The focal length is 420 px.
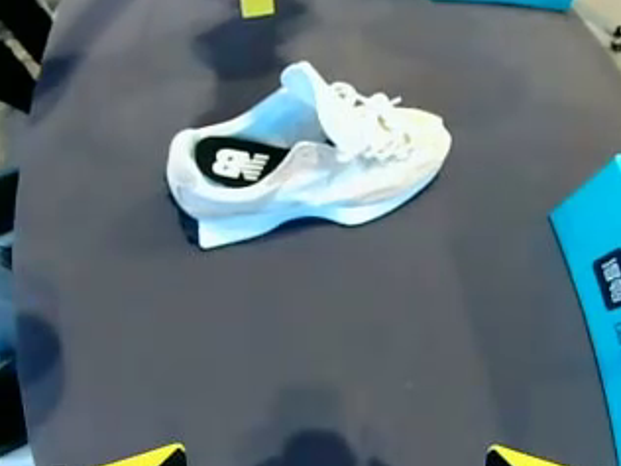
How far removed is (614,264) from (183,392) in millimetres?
449

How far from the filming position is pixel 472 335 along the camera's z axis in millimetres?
386

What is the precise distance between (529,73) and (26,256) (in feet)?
2.396

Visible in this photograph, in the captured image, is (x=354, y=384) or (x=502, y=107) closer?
(x=354, y=384)

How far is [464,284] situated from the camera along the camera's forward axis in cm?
40.7

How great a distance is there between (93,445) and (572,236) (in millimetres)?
566

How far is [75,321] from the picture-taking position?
0.391m

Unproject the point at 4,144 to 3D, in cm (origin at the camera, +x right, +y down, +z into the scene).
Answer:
(-134.7, -45.5, 144.5)

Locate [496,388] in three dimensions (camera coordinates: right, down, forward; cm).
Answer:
(18.7, 15.2, 36.5)

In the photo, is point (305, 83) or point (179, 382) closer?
point (305, 83)

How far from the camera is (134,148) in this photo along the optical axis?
0.473 metres

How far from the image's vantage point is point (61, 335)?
15.17 inches

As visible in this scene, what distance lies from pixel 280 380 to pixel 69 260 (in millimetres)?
277

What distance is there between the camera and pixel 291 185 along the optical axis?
14.01 inches

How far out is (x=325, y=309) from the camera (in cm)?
39.7

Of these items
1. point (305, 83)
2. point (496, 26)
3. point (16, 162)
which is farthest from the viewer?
point (16, 162)

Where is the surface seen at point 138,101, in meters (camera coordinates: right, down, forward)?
(-0.228, -0.183, 0.503)

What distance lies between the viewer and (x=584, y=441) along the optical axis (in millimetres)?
338

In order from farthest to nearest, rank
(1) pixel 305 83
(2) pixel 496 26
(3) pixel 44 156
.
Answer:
(2) pixel 496 26
(3) pixel 44 156
(1) pixel 305 83

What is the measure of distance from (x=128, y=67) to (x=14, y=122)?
1471 mm

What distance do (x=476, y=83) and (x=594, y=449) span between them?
1.605ft

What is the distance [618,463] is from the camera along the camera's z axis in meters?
0.323

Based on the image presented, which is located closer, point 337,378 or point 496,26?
point 337,378
